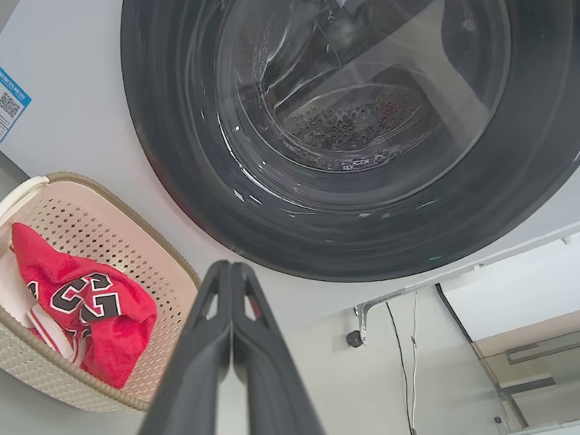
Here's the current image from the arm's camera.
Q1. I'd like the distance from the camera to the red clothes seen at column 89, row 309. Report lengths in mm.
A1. Roughly 372 millimeters.

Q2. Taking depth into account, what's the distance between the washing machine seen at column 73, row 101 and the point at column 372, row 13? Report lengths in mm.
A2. About 357 millimeters, straight-line.

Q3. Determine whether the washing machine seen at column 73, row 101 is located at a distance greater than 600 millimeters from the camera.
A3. Nope.

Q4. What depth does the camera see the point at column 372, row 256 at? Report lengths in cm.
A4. Looks like 46.6 centimeters.

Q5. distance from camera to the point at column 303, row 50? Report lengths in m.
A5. Around 0.422 meters.

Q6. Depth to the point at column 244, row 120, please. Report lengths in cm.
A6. Approximately 45.0 centimeters.

